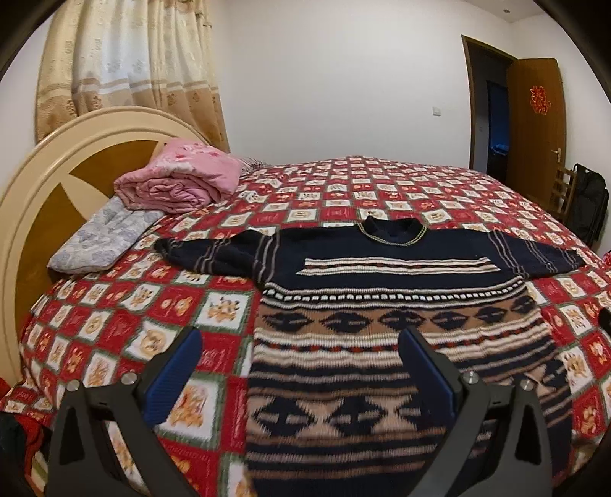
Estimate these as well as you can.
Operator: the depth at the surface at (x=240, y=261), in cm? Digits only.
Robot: 43.1
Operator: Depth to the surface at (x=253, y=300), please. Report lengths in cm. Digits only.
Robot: 36.1
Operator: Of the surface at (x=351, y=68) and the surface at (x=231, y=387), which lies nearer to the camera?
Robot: surface at (x=231, y=387)
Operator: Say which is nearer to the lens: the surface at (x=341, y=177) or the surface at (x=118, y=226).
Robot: surface at (x=118, y=226)
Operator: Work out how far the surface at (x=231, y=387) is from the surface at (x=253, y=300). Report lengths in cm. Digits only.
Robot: 15.3
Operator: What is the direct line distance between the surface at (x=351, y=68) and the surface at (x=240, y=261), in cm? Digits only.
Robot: 218.5
